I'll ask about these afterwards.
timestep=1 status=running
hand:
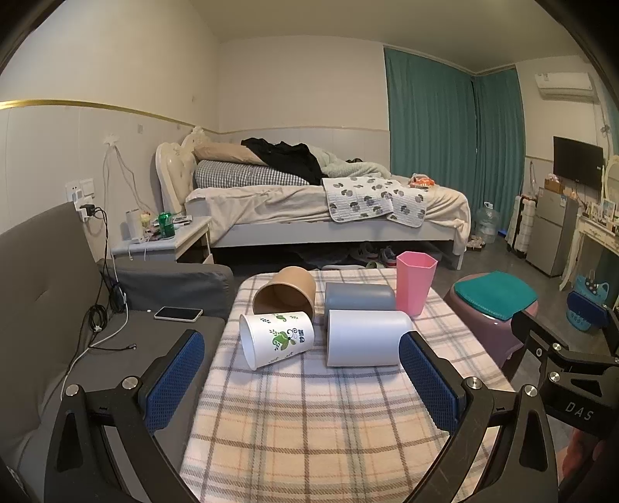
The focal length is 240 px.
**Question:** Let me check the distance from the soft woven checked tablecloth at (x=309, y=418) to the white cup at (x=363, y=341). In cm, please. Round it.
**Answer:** 10 cm

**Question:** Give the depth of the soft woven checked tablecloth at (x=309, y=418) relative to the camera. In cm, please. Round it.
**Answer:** 21 cm

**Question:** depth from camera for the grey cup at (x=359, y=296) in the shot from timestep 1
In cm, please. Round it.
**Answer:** 32 cm

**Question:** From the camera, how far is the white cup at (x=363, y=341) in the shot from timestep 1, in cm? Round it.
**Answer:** 25 cm

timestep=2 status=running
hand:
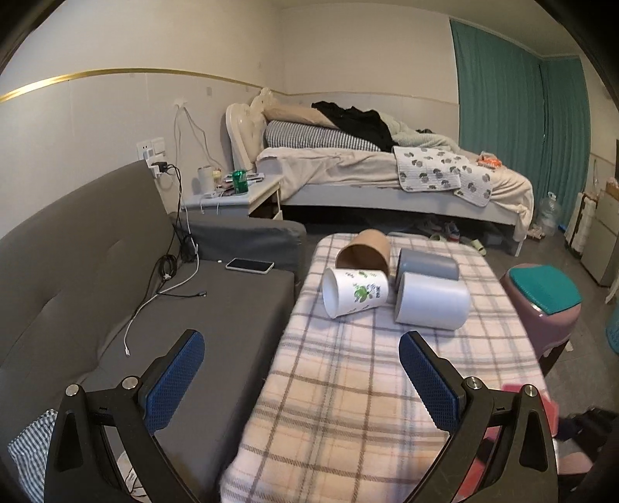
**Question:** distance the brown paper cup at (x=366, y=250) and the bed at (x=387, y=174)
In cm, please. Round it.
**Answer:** 113 cm

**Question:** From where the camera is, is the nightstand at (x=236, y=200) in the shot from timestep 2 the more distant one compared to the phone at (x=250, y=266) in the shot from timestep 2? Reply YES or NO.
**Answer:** YES

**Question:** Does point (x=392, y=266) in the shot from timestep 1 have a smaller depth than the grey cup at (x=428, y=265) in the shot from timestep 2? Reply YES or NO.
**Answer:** NO

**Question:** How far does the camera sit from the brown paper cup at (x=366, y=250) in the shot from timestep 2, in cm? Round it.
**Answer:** 37 cm

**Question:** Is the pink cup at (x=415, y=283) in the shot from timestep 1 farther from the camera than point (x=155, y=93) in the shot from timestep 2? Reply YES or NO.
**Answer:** NO

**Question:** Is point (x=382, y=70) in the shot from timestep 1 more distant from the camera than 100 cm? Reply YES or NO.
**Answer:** YES

